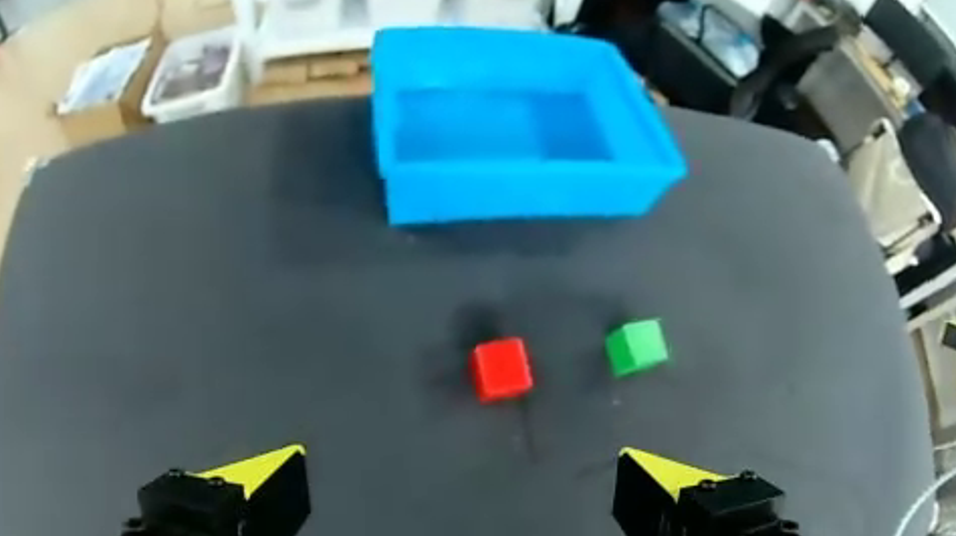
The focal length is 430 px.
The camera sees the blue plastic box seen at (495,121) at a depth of 36.6 centimeters.
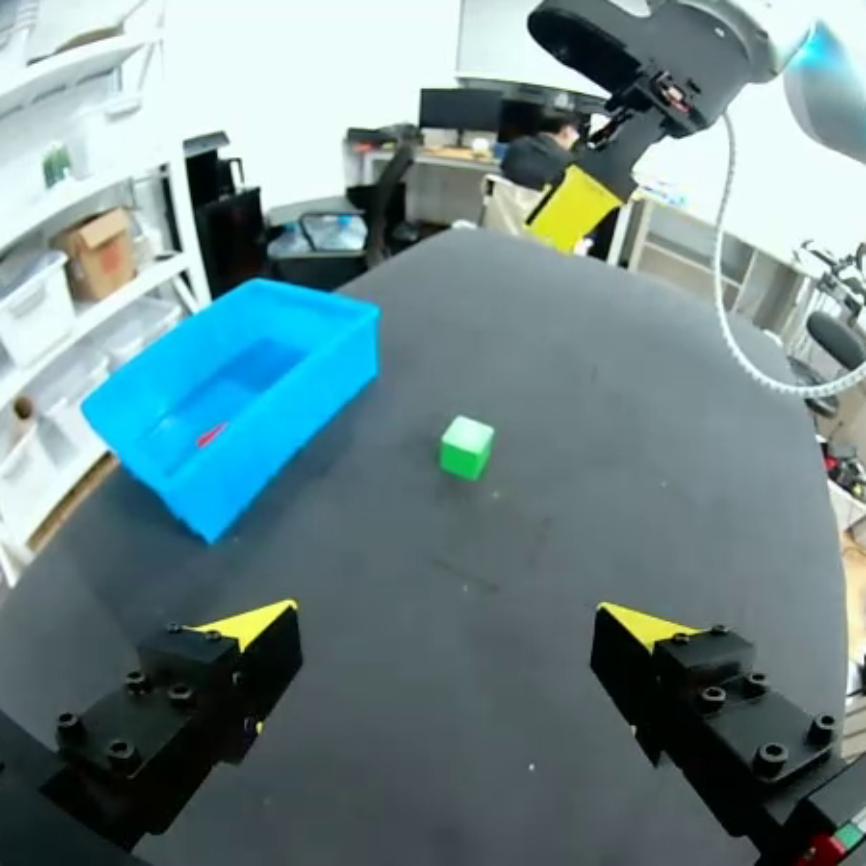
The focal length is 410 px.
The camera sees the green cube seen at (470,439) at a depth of 28.8 centimeters.
